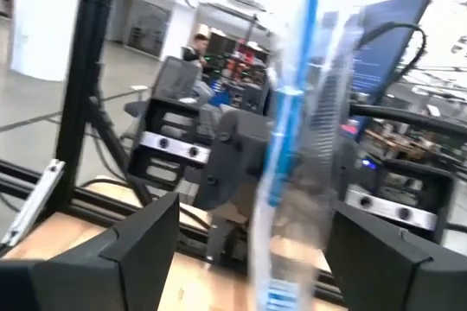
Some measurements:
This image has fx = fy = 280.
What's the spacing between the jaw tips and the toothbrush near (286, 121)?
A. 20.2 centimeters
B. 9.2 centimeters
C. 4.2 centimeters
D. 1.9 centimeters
C. 4.2 centimeters
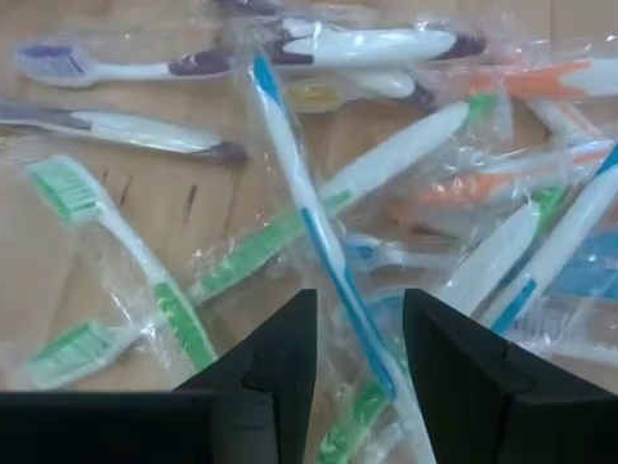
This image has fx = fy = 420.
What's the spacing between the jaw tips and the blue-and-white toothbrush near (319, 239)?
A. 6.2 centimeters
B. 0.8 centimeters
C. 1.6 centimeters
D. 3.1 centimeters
D. 3.1 centimeters
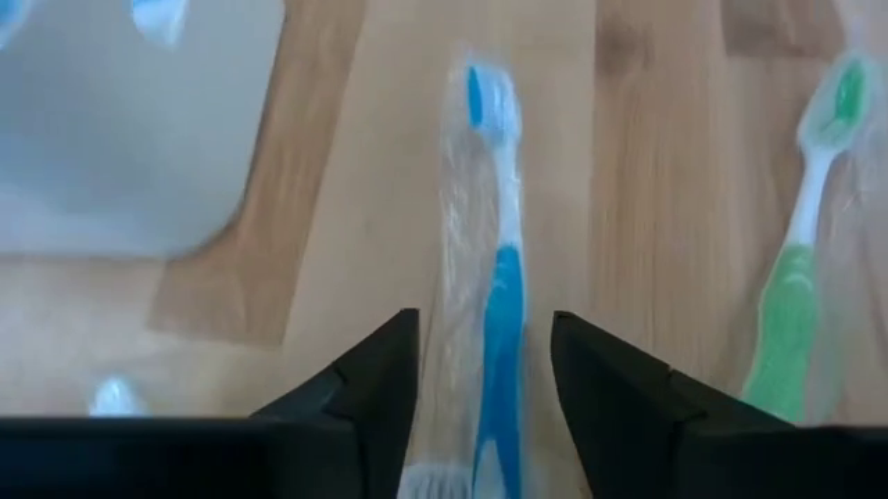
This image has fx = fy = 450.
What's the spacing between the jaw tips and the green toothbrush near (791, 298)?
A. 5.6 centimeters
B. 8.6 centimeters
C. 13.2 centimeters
B. 8.6 centimeters
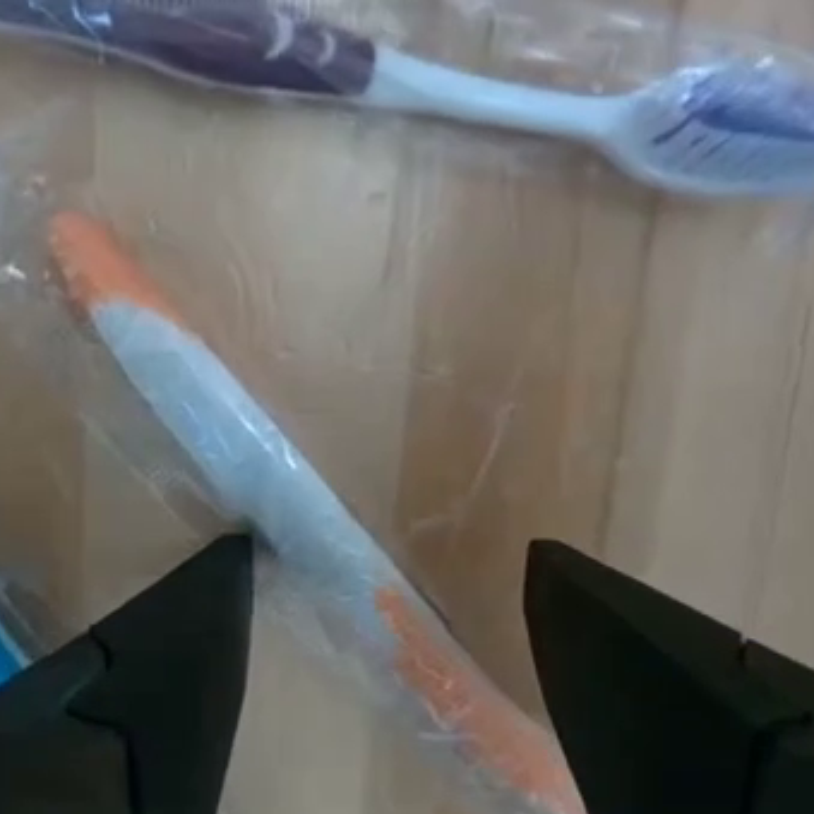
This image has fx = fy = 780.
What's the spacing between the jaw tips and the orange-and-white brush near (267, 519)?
1.9 centimeters
